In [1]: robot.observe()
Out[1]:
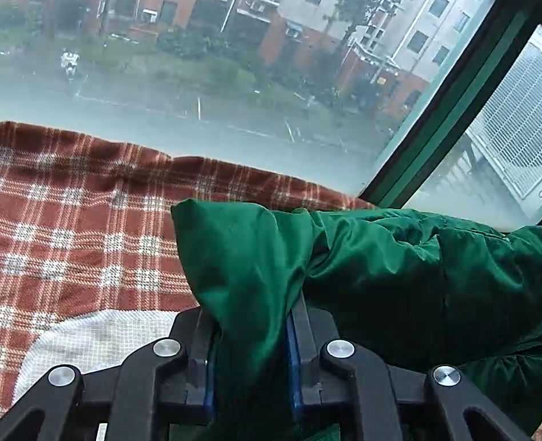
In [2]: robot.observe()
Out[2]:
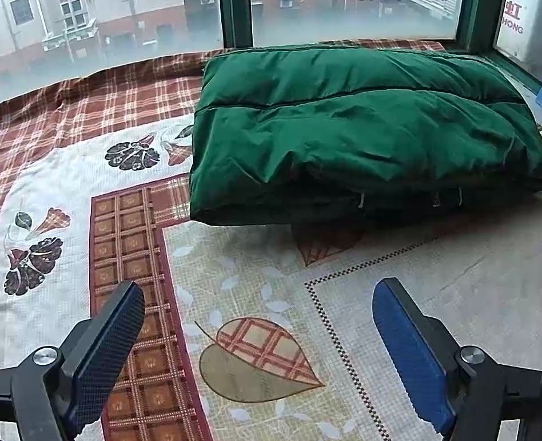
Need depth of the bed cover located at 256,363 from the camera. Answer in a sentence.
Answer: I'd estimate 29.1cm.
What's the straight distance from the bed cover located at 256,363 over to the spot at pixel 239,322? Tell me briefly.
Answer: Around 4.2cm.
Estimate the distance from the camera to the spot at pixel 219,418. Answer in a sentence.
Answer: That's 26.0cm.
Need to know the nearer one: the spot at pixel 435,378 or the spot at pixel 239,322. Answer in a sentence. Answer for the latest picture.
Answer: That's the spot at pixel 435,378.
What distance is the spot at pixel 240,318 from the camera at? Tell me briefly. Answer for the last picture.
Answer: Roughly 31.9cm from the viewpoint.
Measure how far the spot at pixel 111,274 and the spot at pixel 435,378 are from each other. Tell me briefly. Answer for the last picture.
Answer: 34.1cm
